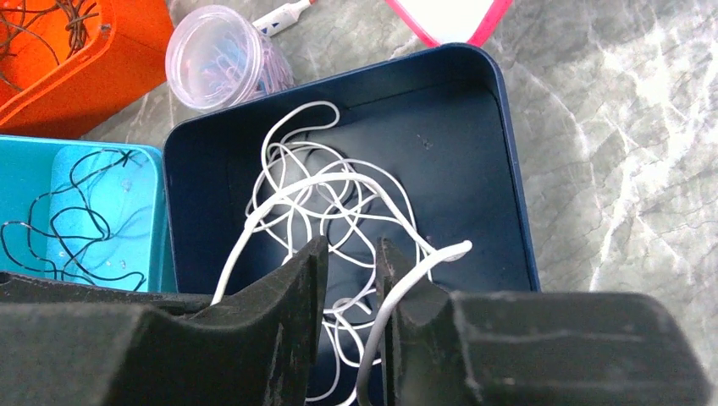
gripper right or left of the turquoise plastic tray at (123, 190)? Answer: Right
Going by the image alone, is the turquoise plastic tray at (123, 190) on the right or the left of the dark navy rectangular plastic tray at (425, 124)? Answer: Left
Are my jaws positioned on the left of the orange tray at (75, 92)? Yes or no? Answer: No
